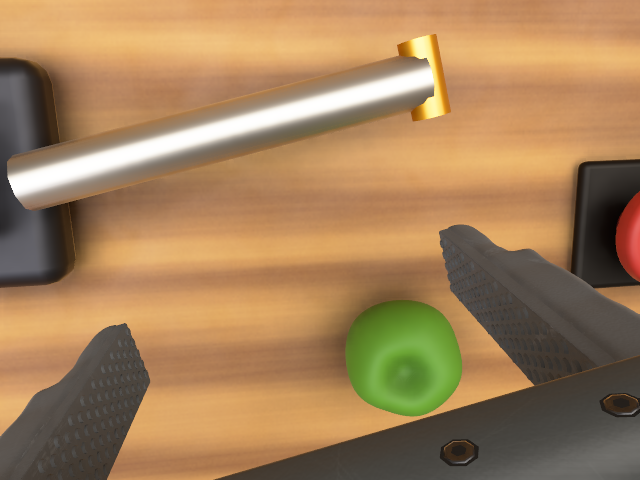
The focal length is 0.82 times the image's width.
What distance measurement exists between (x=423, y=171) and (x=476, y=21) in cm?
7.6

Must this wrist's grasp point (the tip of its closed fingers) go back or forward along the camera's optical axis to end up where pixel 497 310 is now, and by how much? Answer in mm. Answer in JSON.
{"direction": "back", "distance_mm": 45}

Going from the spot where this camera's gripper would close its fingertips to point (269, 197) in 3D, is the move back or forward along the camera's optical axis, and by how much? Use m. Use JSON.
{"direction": "forward", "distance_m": 0.080}

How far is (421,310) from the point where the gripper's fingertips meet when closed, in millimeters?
81

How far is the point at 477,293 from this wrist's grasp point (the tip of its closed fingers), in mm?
64

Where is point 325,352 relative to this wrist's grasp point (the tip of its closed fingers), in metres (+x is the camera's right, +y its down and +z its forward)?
(0.013, 0.038, 0.101)

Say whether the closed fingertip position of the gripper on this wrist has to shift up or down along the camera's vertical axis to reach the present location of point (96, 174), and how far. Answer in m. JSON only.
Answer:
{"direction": "up", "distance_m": 0.047}

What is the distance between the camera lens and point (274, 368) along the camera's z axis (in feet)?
0.932

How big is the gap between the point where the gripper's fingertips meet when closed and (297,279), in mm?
91

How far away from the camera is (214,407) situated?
28.5cm

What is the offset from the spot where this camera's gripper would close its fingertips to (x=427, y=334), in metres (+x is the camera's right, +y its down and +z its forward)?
(0.057, 0.018, 0.049)

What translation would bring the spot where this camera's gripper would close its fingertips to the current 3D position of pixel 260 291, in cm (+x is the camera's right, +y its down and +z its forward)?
(-2.1, 0.3, 9.0)

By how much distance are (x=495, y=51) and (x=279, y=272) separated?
0.508 ft

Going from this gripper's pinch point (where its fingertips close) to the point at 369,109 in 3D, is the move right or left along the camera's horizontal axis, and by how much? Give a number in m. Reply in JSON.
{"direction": "right", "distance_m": 0.029}

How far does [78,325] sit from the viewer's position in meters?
0.267

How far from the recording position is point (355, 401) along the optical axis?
0.294 m

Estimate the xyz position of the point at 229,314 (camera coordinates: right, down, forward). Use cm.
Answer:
(-4.7, 3.9, 27.5)

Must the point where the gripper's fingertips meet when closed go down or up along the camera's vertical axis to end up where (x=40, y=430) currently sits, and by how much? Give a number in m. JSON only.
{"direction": "down", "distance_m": 0.021}

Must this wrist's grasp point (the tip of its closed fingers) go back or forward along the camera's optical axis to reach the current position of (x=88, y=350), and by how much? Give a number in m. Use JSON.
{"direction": "back", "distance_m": 0.021}

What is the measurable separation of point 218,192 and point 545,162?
6.70 inches
